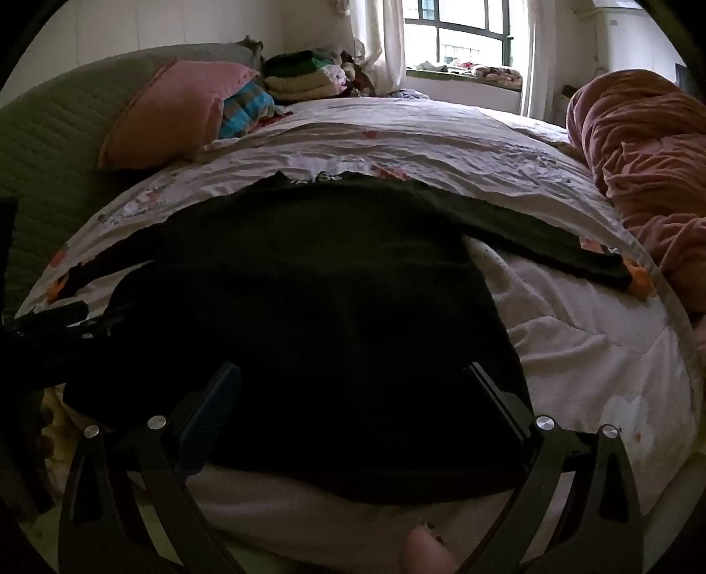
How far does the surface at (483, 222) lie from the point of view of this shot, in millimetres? 314 mm or so.
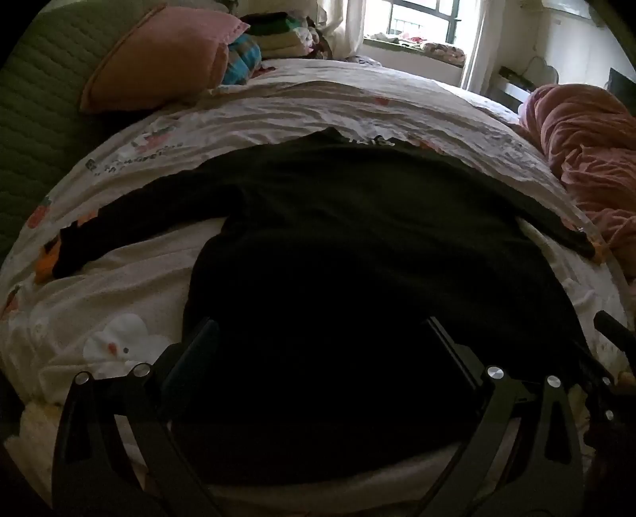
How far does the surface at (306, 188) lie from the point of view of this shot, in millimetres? 288 mm or so.
